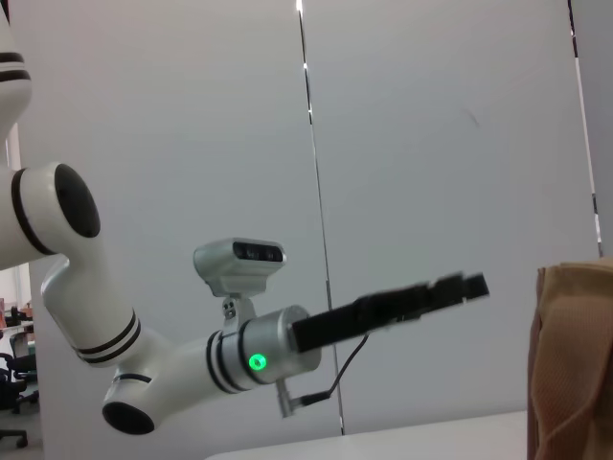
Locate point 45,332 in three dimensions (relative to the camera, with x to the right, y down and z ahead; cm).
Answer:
(-36.2, 13.6, 79.1)

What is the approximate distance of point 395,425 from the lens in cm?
82.8

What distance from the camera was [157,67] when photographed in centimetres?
81.7

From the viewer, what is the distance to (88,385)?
792 millimetres

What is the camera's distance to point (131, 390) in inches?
19.06

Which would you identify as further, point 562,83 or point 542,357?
point 562,83

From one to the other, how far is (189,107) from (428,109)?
34.2 cm

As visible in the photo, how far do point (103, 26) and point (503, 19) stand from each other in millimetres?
569

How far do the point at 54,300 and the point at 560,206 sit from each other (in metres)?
0.695

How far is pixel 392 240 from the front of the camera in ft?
2.731

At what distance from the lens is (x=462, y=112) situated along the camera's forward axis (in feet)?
2.774

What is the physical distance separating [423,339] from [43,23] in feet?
2.265

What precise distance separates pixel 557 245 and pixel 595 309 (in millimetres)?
582

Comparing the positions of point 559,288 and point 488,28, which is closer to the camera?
point 559,288

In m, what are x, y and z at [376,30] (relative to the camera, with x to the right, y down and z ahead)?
(0.092, -0.290, 0.840)

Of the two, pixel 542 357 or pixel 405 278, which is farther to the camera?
pixel 405 278

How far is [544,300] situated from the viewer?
0.334m

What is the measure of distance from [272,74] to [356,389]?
18.27 inches

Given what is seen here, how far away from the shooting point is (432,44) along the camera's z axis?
0.845 m

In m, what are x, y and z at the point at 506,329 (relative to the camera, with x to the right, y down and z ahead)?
(0.278, 0.141, 0.842)

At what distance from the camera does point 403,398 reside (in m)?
0.830
